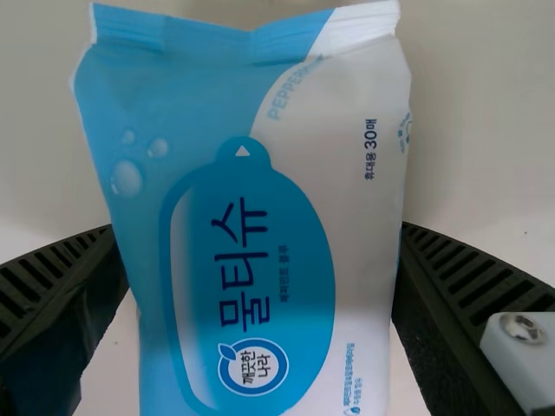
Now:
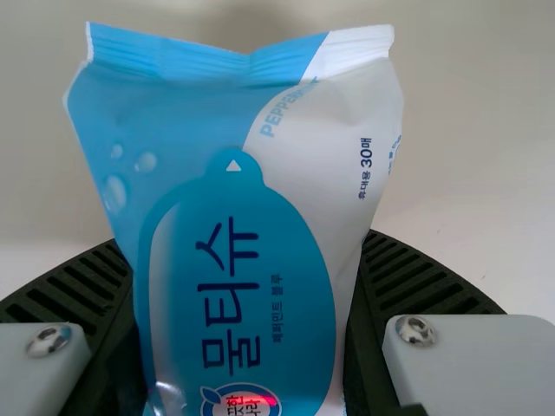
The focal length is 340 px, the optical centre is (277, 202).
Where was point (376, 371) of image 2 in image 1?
on the gripper
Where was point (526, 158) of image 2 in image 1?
out of view
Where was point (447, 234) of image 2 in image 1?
[528, 239]
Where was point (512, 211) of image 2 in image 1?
out of view
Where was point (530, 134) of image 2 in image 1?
out of view
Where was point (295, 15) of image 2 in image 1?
out of view
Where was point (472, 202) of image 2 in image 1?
out of view
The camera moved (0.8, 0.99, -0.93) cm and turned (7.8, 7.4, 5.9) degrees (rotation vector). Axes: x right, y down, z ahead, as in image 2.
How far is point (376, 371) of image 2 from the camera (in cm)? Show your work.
Match in image 1: it moves with the camera, so can't triangulate
Depth ≈ 6.4 cm
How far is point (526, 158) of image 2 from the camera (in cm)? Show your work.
Match in image 1: out of view, so can't triangulate
Depth ≈ 15.7 cm
